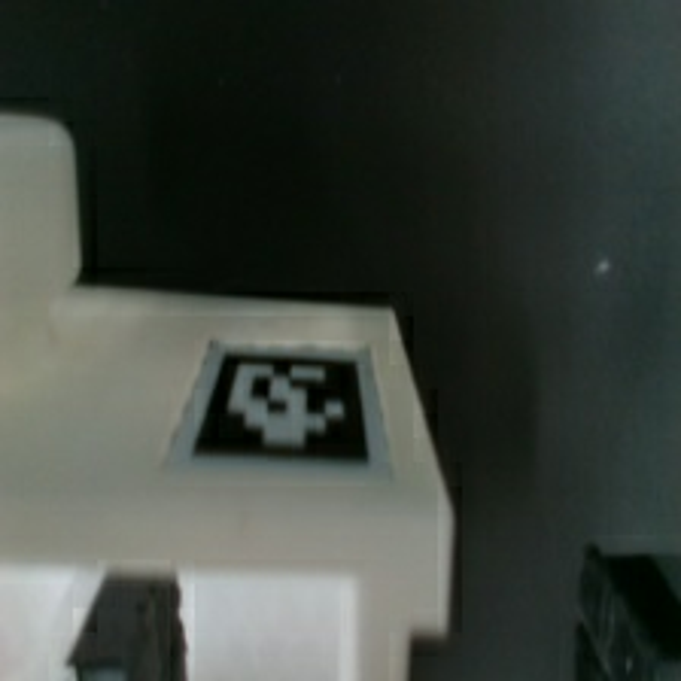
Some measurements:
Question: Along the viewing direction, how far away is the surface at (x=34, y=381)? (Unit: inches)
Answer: 2.4

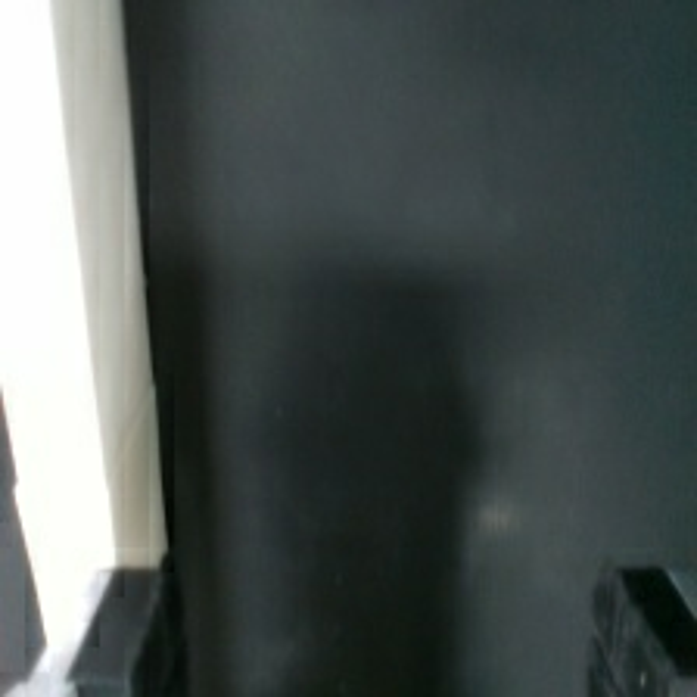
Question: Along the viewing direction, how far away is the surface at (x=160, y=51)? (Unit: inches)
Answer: 4.7

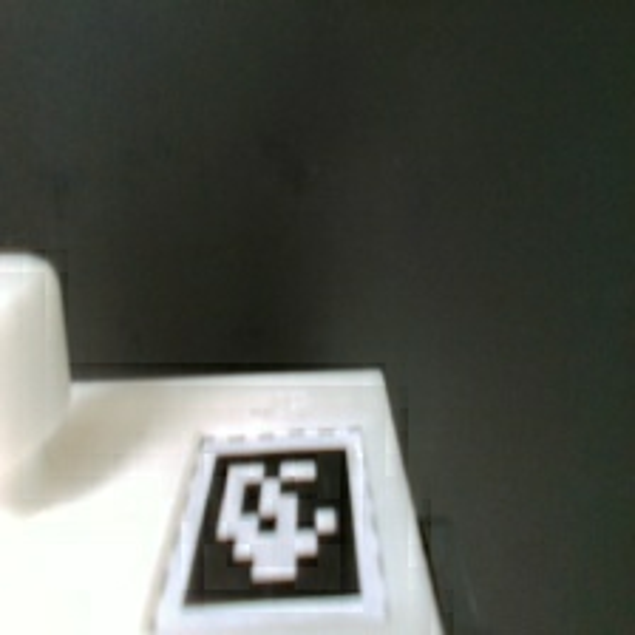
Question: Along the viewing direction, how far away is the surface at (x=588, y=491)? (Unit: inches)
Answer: 6.0

